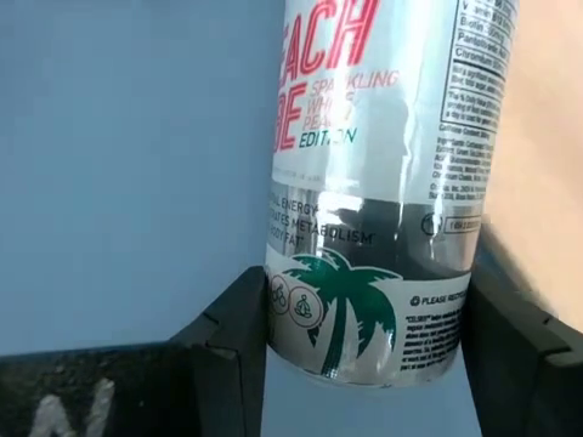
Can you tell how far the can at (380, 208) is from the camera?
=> 77 millimetres
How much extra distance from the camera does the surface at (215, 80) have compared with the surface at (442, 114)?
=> 173 millimetres
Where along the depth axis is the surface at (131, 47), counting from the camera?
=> 261 millimetres
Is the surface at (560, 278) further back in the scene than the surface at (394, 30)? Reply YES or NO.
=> YES
